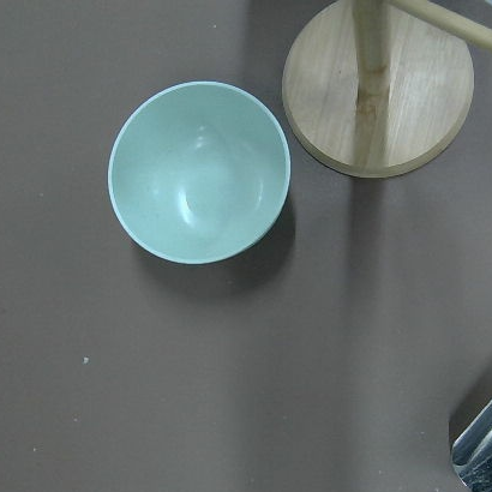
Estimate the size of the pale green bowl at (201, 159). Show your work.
Physical size ≈ 13.3 cm
Edges: (199, 82), (199, 263)
Apparent size = 263 - 82 = 181 px
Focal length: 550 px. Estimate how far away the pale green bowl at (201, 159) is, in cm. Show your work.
Distance from the camera = focal length * physical size / apparent size = 550 * 13.3 / 181 = 40.4 cm
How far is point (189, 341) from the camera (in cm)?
44.6
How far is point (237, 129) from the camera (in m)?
0.429
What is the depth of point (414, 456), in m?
0.418
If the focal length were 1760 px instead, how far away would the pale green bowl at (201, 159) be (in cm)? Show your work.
Distance from the camera = focal length * physical size / apparent size = 1760 * 13.3 / 181 = 129.3 cm
